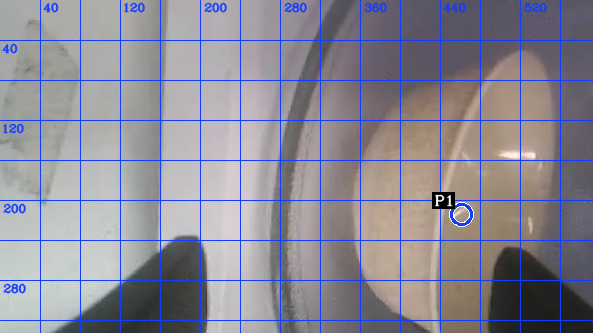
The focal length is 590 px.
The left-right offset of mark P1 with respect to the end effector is 4.5 centimetres right.
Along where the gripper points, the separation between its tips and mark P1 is 13.1 centimetres.
